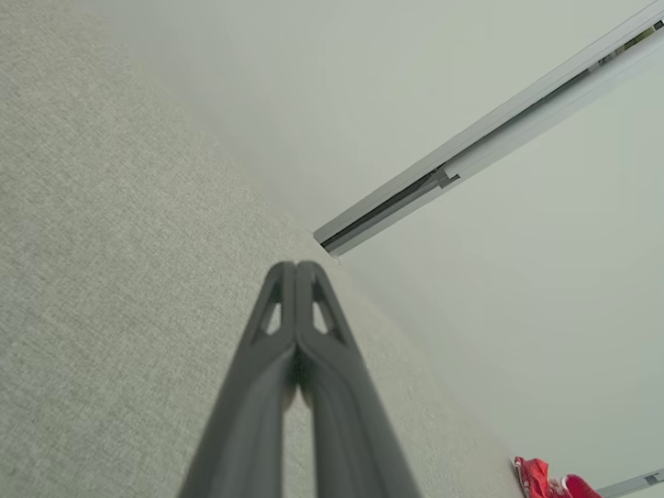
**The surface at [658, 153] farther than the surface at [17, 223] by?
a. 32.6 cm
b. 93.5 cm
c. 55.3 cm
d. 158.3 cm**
c

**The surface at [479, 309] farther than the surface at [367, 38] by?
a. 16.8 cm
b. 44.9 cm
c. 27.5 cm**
c

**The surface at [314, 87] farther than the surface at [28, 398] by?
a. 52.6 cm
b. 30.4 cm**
a

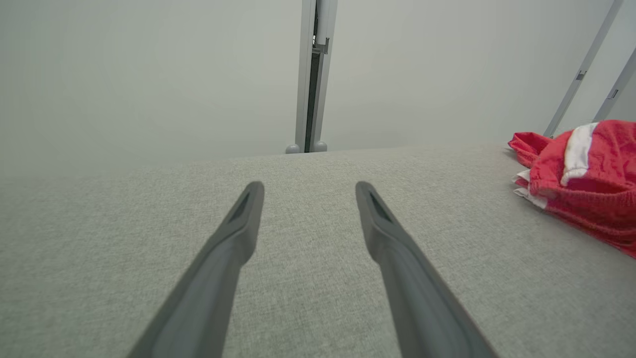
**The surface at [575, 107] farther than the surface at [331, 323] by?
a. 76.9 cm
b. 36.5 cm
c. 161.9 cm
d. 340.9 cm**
a

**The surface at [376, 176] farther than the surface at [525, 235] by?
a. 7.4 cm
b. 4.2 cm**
a

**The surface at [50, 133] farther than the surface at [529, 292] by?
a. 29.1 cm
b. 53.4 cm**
a

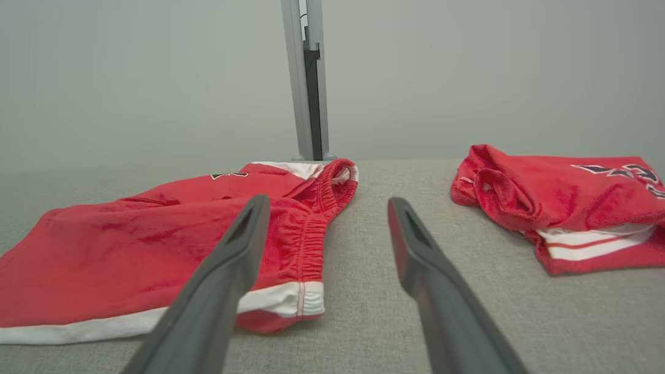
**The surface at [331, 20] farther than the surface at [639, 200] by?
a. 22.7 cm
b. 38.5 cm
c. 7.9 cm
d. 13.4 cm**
b

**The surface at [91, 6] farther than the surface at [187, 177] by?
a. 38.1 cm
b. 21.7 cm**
b

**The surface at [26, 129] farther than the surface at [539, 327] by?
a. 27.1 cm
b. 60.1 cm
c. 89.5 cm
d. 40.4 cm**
b

